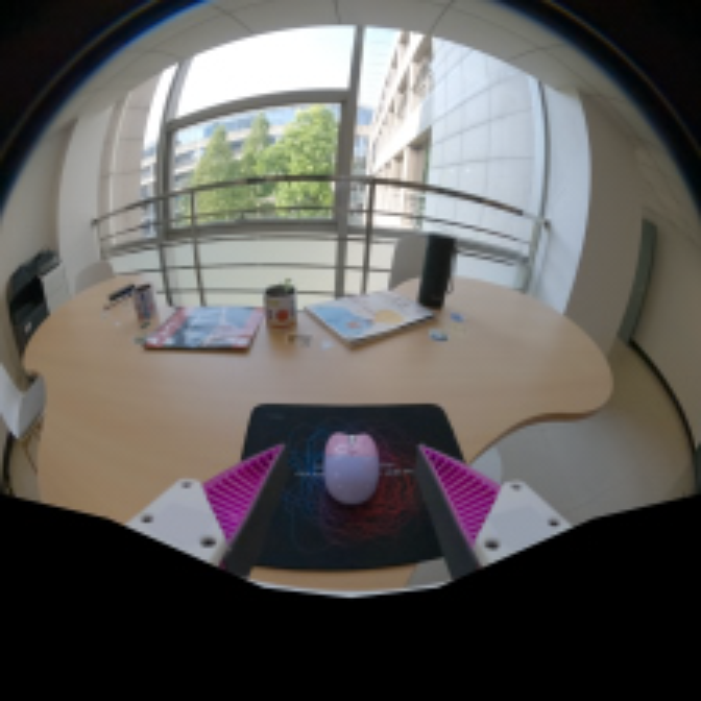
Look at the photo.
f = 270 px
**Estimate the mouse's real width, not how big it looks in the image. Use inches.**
2.3in

